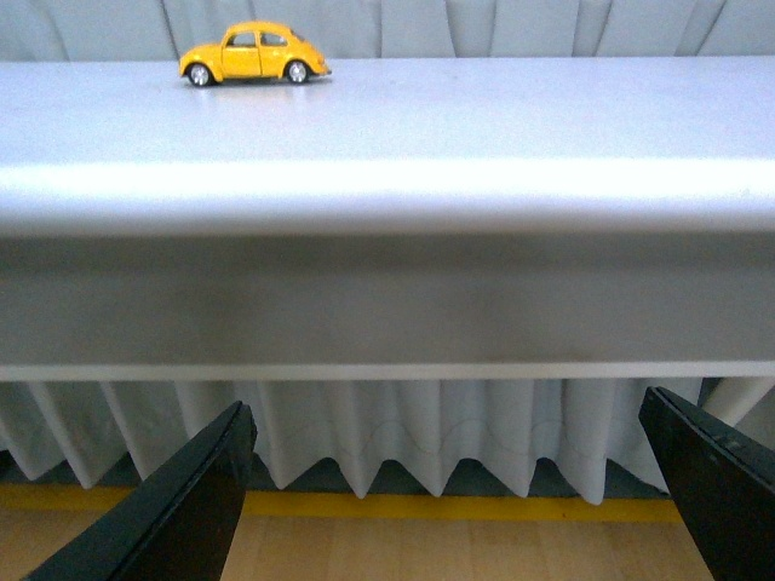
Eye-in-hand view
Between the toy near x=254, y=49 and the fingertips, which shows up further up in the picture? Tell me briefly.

The toy near x=254, y=49 is further up in the picture.

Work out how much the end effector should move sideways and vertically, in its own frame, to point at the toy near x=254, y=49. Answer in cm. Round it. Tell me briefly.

Move the gripper 11 cm left and 5 cm up.

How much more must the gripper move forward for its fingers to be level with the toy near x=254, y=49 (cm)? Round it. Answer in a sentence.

The remaining forward travel before the fingers are even with the toy near x=254, y=49 is 34 cm.

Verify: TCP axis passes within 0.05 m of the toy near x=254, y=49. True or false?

false

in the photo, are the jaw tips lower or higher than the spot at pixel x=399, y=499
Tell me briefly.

In the photo, the jaw tips appear higher than the spot at pixel x=399, y=499.

